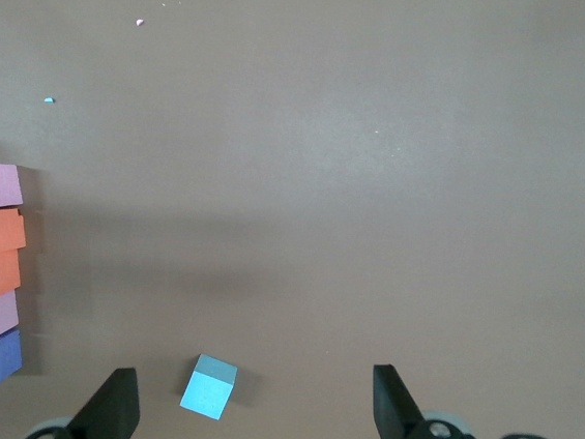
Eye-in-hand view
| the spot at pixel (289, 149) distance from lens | 59.3 cm |
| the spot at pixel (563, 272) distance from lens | 62.4 cm |
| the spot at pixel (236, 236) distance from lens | 60.3 cm |
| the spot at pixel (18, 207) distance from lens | 58.9 cm |
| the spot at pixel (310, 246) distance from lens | 60.8 cm |
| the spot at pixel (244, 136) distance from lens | 58.9 cm |
